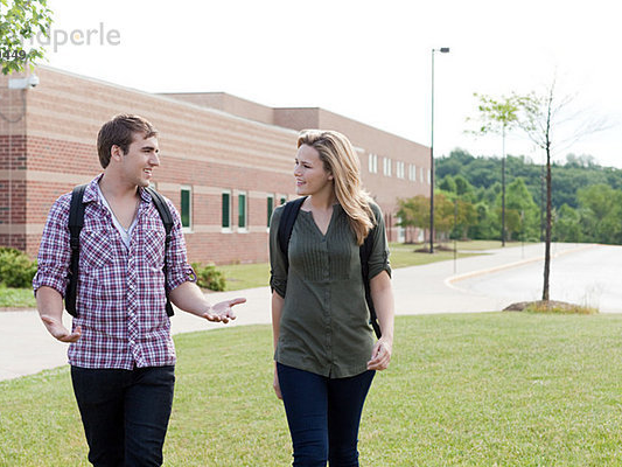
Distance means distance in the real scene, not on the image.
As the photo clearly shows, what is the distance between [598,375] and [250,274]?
71.2 feet

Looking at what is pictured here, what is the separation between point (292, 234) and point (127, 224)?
0.77 metres

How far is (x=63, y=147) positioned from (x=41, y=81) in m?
1.87

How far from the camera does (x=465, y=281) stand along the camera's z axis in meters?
30.3

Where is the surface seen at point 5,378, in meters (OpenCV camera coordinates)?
(-3.53, 1.68, 10.14)

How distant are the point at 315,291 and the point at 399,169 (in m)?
74.0

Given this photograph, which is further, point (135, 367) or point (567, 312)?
point (567, 312)

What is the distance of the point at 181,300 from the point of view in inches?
159

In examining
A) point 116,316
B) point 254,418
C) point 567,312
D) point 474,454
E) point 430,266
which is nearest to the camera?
point 116,316

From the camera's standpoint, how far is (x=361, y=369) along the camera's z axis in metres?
4.11

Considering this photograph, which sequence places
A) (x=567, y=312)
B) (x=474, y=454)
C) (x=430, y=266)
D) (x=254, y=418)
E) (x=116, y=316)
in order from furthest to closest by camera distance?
(x=430, y=266) > (x=567, y=312) > (x=254, y=418) > (x=474, y=454) > (x=116, y=316)

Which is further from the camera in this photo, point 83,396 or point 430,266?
point 430,266

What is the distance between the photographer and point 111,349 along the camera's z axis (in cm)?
383

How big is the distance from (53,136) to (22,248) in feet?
10.4

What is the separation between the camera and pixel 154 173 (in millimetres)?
29789

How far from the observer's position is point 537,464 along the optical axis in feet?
18.6

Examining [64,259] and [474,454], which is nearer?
[64,259]

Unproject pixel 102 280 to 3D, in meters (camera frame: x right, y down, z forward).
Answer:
(-0.91, 0.20, 3.81)

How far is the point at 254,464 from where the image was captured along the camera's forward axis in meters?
6.03

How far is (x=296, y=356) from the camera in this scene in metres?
4.05

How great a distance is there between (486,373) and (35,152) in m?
16.7

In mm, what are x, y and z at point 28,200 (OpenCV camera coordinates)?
(-7172, -845, 22293)

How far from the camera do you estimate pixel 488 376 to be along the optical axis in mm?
8846
